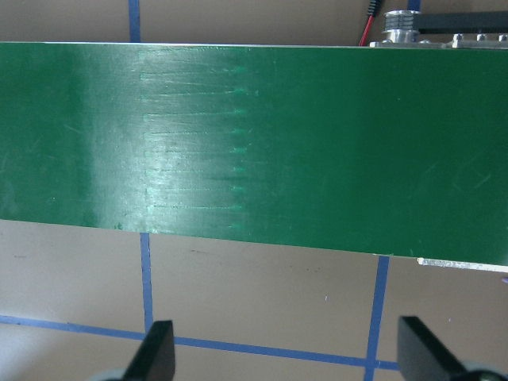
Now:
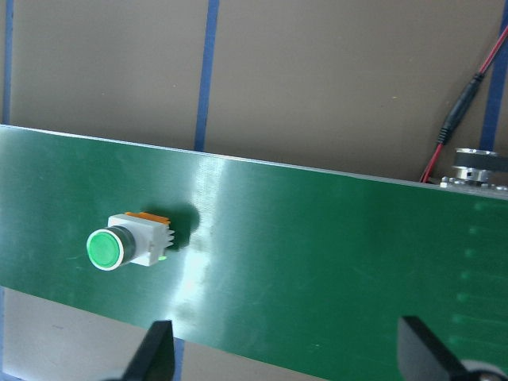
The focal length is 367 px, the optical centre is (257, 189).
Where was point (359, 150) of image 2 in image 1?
[295, 32]
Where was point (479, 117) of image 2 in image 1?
out of view
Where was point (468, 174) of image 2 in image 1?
[396, 36]
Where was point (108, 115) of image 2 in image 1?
[32, 25]
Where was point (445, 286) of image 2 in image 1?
[380, 140]
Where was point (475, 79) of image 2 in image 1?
out of view
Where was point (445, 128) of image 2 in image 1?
[374, 1]
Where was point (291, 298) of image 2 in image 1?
[244, 175]
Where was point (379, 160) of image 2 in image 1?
[315, 40]
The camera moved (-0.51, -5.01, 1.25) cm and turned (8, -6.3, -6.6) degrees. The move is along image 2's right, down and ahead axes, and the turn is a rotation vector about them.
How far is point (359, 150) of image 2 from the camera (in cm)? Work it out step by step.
In image 1: (295, 32)
Lens distortion: small
With the camera's turn undone = (295, 32) rotated by (-8, 6.3, 6.6) degrees = (348, 95)
Parallax in y = 95 - 150 = -55 px
Pixels from centre = 95 - 189 = -94 px
Depth = (focal length * move down - pixels from centre * move ahead) / parallax = (367 * (-5.01) - (-94) * 1.25) / (-55) = (-1838.67 - (-117.5)) / (-55) = -1721.17 / (-55) = 31.3 cm
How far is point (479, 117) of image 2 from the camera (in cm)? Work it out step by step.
In image 1: out of view, so can't triangulate
Depth ~ 28.2 cm
